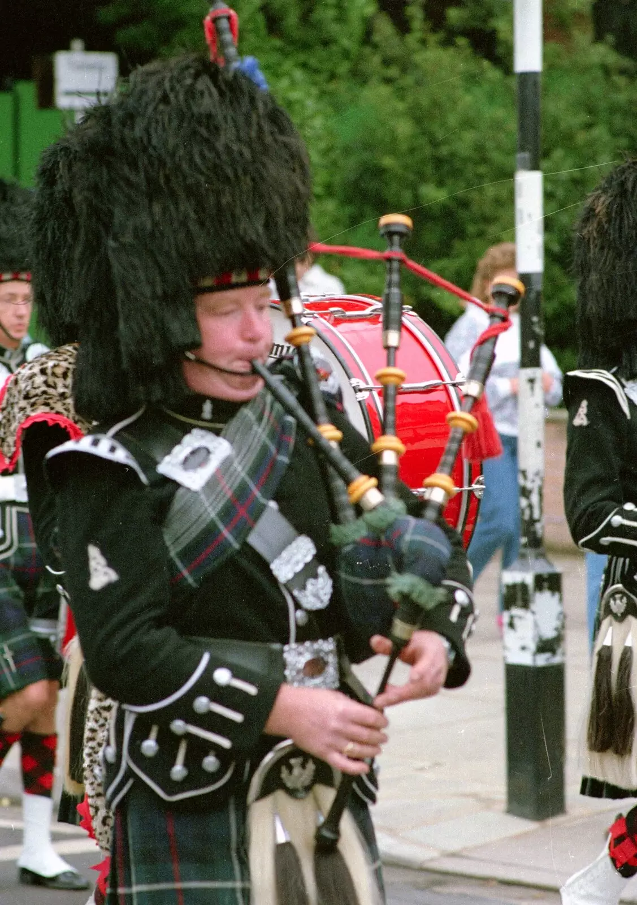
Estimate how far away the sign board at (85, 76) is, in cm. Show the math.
Opposite edges: (54, 79), (117, 79)
True size ≈ 29.1 cm
Size in the image = 117 - 54 = 63 px
Focal length ≈ 2920 px
Depth = focal length · true size / size in the image = 2920 · 29.1 / 63 = 1348.8 cm
